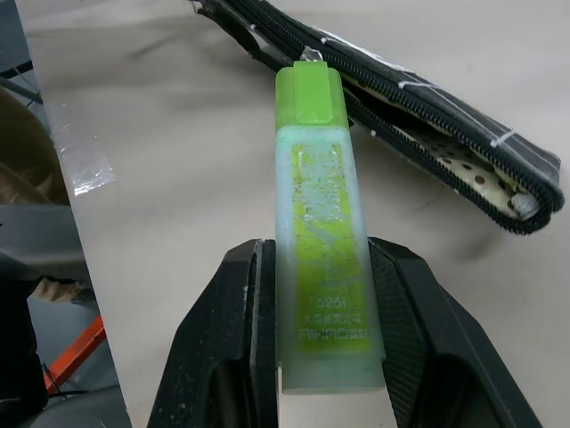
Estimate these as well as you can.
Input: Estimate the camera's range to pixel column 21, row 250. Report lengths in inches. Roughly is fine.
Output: About 13 inches from the camera.
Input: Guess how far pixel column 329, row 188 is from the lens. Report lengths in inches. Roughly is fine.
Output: 4 inches from the camera.
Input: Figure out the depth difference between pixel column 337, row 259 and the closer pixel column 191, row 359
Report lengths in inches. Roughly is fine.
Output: About 1 inch.
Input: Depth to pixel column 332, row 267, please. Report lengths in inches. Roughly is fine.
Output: 3 inches, roughly.
